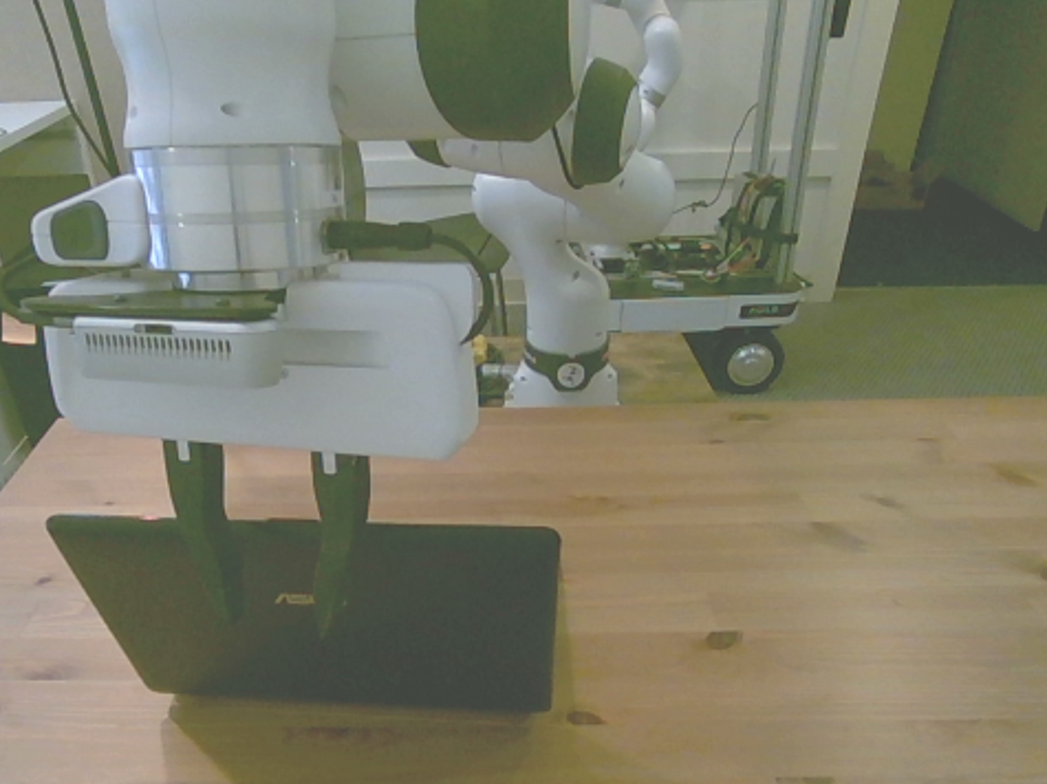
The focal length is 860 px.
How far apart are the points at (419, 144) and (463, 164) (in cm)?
4.3
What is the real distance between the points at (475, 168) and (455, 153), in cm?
2.5
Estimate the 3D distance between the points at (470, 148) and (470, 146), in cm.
0.2
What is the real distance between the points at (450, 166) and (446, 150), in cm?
2.7
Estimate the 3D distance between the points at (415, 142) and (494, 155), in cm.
7.4
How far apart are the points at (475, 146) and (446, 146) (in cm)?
2.8
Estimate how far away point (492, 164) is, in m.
0.76
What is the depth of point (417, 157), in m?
0.79
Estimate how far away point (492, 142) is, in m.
0.74
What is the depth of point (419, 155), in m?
0.78
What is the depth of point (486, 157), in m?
0.76
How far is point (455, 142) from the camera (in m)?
0.75
